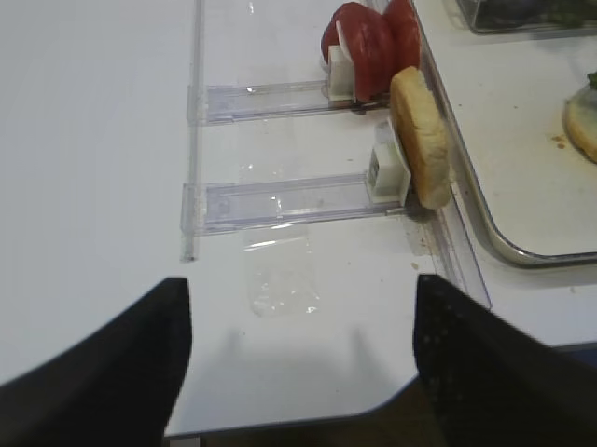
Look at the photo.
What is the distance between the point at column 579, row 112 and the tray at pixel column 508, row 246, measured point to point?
I get 0.142 m.
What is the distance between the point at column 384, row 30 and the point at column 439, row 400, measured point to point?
I get 0.286 m.
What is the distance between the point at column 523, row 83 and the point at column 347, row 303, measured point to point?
I get 0.243 m.
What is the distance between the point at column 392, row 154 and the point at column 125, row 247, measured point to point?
I get 0.184 m.
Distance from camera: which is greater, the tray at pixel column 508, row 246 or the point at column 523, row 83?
The point at column 523, row 83 lies farther out.
